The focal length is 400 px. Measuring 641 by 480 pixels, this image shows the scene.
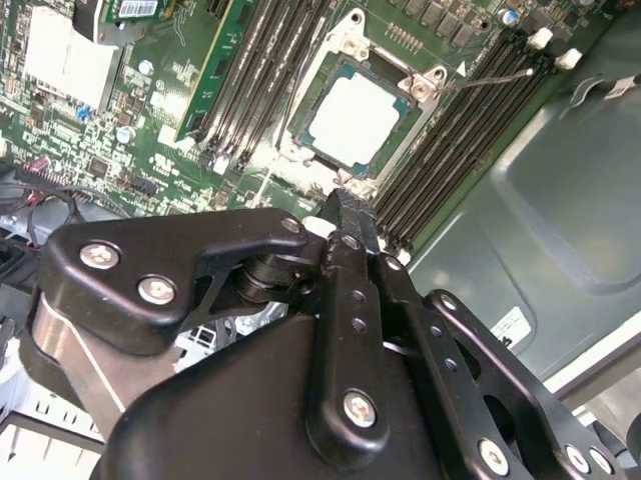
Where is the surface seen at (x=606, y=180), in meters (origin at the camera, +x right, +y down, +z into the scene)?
(0.125, -0.025, 0.171)

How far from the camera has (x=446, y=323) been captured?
0.101 metres

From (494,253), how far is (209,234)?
0.171 metres

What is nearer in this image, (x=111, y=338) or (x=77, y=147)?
(x=111, y=338)

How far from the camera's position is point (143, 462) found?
0.154 ft

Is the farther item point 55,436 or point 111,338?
point 55,436

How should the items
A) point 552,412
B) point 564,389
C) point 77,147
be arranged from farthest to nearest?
point 77,147 > point 564,389 > point 552,412

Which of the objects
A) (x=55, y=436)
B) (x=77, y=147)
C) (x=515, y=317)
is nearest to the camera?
(x=515, y=317)

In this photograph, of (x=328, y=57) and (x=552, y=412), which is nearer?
(x=552, y=412)

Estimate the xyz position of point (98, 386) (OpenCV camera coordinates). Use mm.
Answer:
(-34, 23, 61)

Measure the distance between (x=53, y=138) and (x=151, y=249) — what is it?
0.237m

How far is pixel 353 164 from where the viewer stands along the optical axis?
248 mm

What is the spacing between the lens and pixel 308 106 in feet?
0.776

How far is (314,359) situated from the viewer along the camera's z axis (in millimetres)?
73

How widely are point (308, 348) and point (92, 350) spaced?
3.7 centimetres

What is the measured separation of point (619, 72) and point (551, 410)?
0.182m

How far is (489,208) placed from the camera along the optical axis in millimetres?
236

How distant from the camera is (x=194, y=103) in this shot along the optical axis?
21.2cm

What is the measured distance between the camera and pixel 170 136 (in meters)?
0.252

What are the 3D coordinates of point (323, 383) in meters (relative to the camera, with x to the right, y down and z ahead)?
(0.001, 0.023, 0.064)

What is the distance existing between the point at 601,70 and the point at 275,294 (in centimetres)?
20.9

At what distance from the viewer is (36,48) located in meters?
0.221

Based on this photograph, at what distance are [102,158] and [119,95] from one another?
0.046 meters
